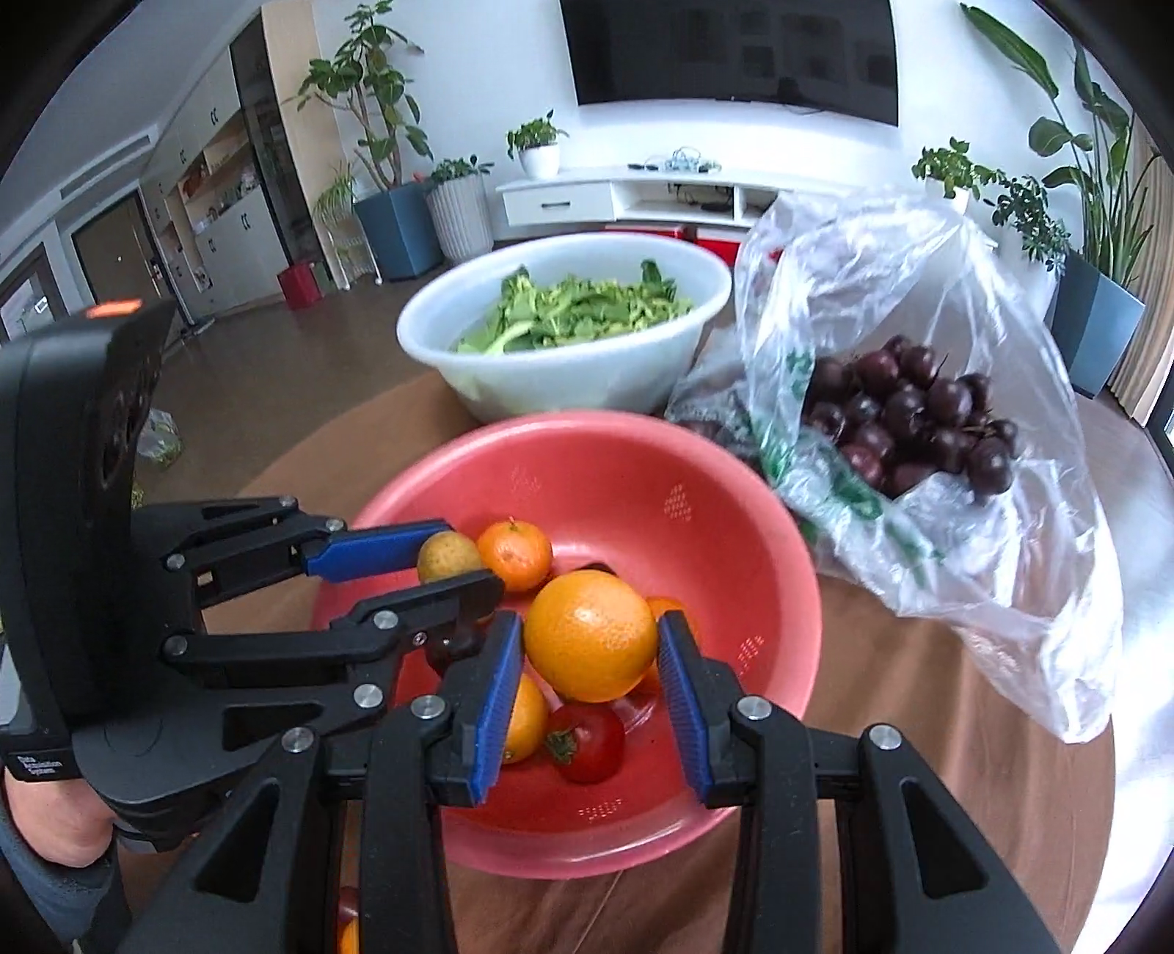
Would you mind estimating how wide the orange fruit at x=588, y=634 is, in cm? Return JSON. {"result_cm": 3.6}
What's the distance from my viewpoint to the red bowl at x=625, y=492, in cm? Return JSON. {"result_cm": 21.8}
I need to know which of the tangerine at x=527, y=720 and the dark plum at x=952, y=402 is farther from the camera. Return JSON. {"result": "dark plum"}
between the tomato at x=585, y=737 and the orange fruit at x=588, y=634 which is further from camera
Return JSON. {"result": "tomato"}
dist the tangerine at x=527, y=720 to the orange fruit at x=588, y=634, in cm? Return JSON. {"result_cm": 6.4}
